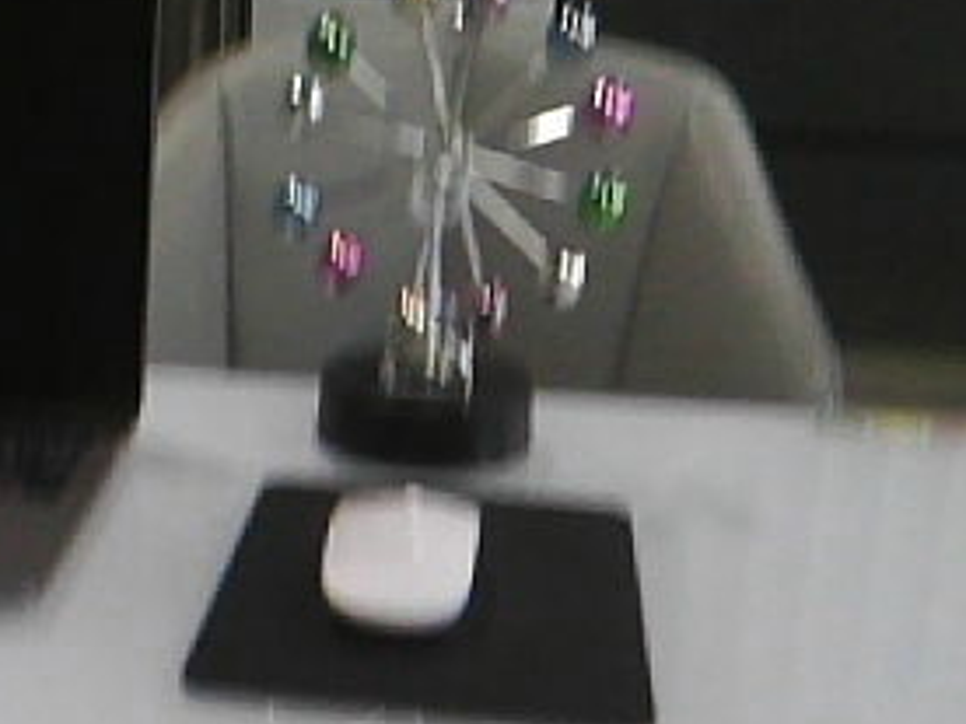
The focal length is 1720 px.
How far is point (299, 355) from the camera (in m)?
1.063
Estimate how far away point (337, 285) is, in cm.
83.9
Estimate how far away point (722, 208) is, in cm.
98.4
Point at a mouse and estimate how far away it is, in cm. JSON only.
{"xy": [404, 540], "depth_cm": 65.8}
